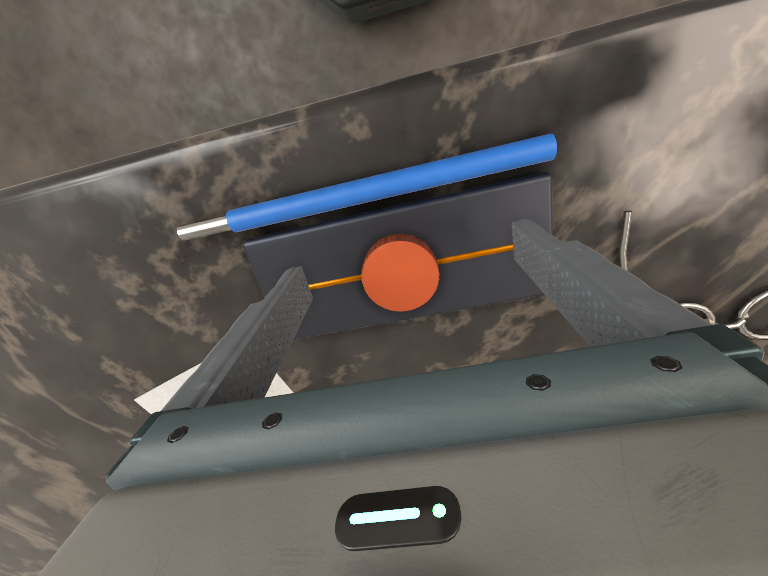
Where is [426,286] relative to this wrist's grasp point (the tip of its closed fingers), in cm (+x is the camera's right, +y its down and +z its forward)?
(1.6, 1.5, 2.7)

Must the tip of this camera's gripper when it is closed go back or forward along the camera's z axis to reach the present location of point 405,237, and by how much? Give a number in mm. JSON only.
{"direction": "forward", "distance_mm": 22}

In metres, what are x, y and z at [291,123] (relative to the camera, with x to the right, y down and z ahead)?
(-0.061, -0.108, 0.219)

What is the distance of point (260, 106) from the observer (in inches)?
34.43

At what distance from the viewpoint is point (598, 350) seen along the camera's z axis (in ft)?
0.237

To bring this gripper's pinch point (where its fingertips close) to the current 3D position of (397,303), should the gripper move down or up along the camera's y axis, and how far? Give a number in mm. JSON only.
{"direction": "down", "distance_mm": 27}

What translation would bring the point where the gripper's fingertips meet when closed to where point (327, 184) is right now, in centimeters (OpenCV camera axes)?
(-5.3, -5.7, 2.6)

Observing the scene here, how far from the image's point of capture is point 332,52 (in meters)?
0.817

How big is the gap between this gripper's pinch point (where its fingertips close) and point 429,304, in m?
0.062

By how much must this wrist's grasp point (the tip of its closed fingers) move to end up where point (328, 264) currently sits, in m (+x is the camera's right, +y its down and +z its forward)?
(-0.055, -0.002, 0.040)

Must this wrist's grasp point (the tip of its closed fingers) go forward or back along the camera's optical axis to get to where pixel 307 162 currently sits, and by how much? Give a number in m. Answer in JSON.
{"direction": "forward", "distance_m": 0.021}

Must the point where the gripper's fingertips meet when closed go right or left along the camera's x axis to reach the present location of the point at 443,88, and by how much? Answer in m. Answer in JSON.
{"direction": "right", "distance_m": 0.023}

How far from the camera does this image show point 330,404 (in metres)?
0.076

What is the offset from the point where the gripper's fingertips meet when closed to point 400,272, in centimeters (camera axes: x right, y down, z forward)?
(-0.2, 0.5, 2.3)

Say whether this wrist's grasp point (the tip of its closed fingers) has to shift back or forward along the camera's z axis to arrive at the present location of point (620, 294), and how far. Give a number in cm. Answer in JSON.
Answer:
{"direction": "back", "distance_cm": 10.1}

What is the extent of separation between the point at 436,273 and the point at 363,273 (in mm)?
50

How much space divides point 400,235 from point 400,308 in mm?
52

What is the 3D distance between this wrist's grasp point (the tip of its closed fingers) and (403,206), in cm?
4.5

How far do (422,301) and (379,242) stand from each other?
52 mm

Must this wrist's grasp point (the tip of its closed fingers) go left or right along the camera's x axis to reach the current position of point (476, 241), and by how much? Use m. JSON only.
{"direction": "right", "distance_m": 0.051}
